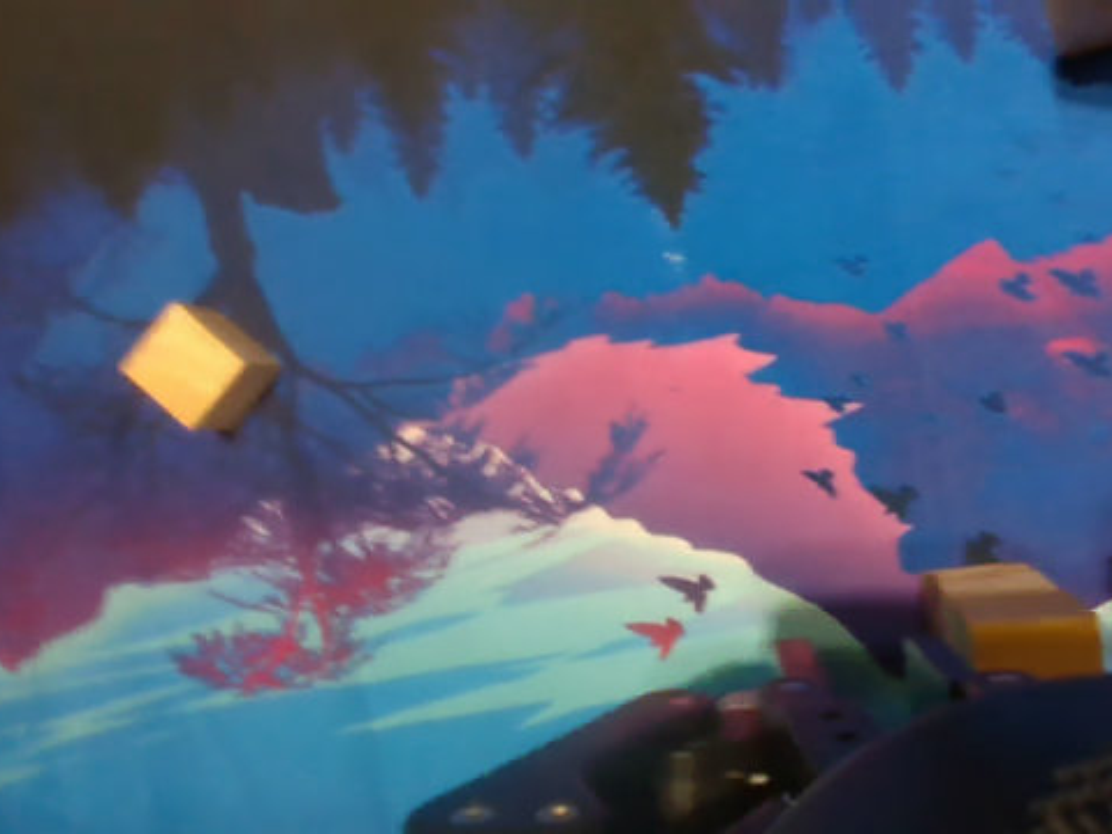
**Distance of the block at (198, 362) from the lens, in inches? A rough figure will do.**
14

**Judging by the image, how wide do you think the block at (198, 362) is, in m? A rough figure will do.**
0.04

